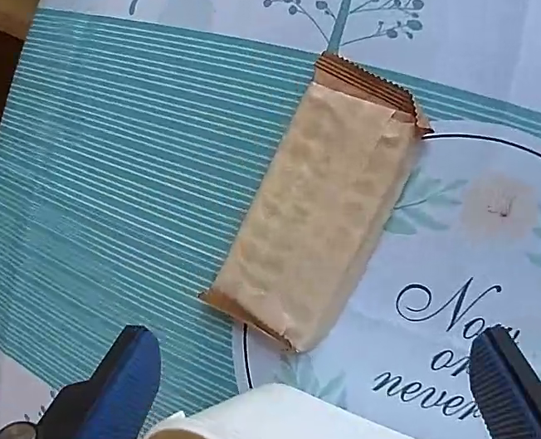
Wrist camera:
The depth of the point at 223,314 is 253 millimeters.
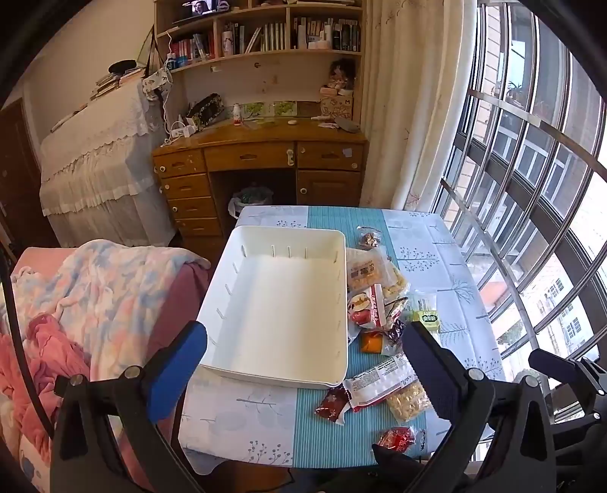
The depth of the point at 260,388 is 355 millimeters.
